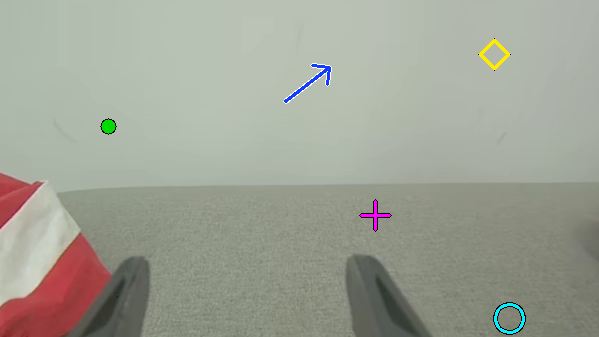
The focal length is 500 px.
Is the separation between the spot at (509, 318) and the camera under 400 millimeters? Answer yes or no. Yes
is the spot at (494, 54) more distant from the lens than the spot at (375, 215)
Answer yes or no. Yes
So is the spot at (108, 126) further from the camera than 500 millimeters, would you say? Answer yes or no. Yes
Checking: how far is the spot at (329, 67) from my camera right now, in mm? I'd say 663 millimeters.
